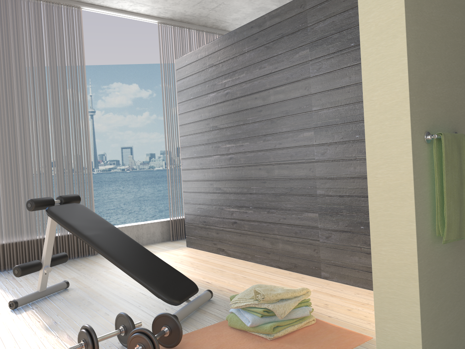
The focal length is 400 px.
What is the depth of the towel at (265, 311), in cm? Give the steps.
Edges: (230, 299), (311, 302)
Real size ≈ 45.9 cm
Size in the image = √((311 − 230)² + (302 − 299)²) = 81 px
Distance = focal length × real size ÷ size in the image = 400 × 45.9 ÷ 81 = 226.7 cm
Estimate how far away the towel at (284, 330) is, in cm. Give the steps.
Edges: (255, 334), (315, 318)
Real size ≈ 34.8 cm
Size in the image = √((315 − 255)² + (334 − 318)²) = 62 px
Distance = focal length × real size ÷ size in the image = 400 × 34.8 ÷ 62 = 224.5 cm
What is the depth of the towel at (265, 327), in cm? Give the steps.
Edges: (227, 315), (309, 318)
Real size ≈ 45.8 cm
Size in the image = √((309 − 227)² + (318 − 315)²) = 82 px
Distance = focal length × real size ÷ size in the image = 400 × 45.8 ÷ 82 = 223.4 cm
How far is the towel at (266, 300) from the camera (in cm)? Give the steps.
Edges: (230, 307), (310, 293)
Real size ≈ 45.4 cm
Size in the image = √((310 − 230)² + (307 − 293)²) = 81 px
Distance = focal length × real size ÷ size in the image = 400 × 45.4 ÷ 81 = 224.2 cm
